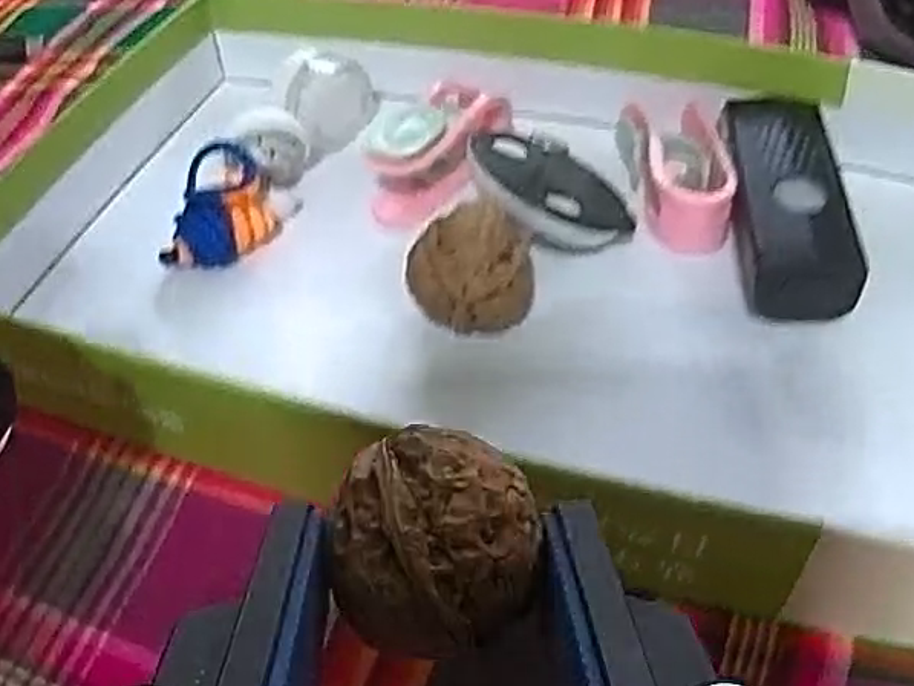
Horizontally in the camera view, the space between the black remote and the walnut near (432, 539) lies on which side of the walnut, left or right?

right

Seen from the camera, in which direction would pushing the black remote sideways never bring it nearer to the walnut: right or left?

right

